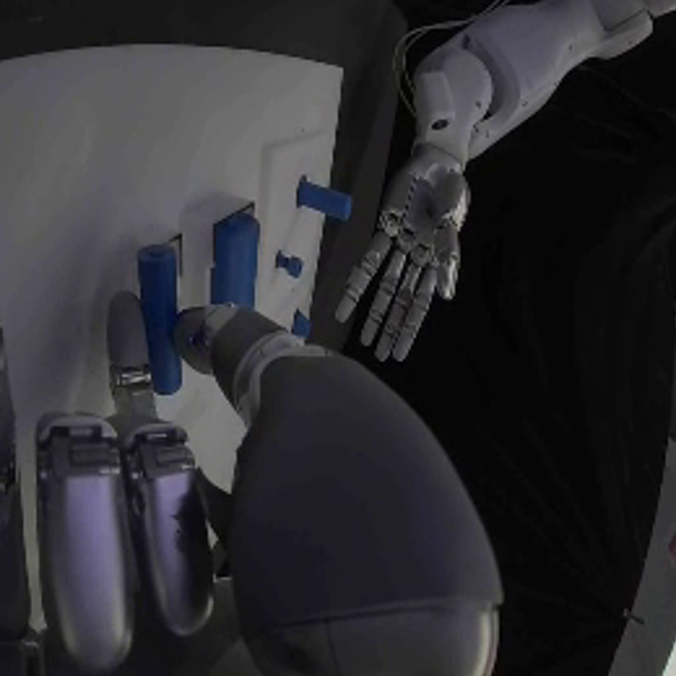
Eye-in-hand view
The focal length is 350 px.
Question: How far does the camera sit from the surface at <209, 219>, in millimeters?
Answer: 190 millimeters.

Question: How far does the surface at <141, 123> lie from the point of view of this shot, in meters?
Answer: 0.124 meters.

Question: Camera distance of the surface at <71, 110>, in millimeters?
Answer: 89 millimeters.

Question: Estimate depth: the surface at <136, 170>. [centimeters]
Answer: 12.9 centimeters.

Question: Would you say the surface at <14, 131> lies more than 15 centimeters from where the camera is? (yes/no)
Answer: No.

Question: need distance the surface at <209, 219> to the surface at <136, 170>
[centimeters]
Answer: 6.2 centimeters.

